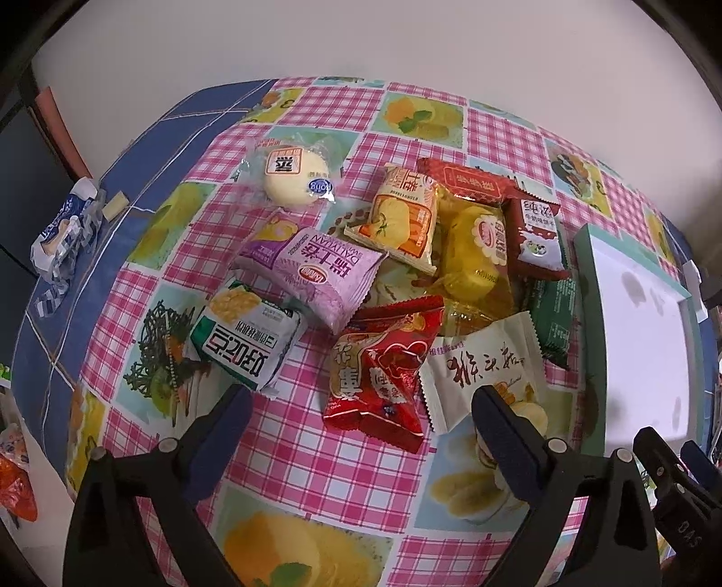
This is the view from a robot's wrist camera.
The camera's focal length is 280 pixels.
[request] Give me the depth of the spot at pixel (409, 292). (Unit: meters) Just the number.
[reply] 0.201
[request] distance from camera to the spot at pixel (510, 526)? (Unit: meters) Just the number.
[reply] 0.131
[request] Does the spot at pixel (198, 108) sit beyond the 0.25 metres mark from the camera?
[reply] yes
[request] How much further from the lens than the spot at pixel (363, 397) is the spot at pixel (152, 356)? (Unit: meters) Just the number.
[reply] 0.042
[request] From the camera, how far is the spot at pixel (272, 318)? (Unit: meters) Just the number.
[reply] 0.165
[request] How distant is the spot at pixel (152, 356) from the spot at pixel (510, 526)? (Unit: meters) Just the number.
[reply] 0.302
[request] Distance from the spot at pixel (272, 318) to the spot at pixel (363, 397)? (Unit: meters) Just the number.
[reply] 0.074
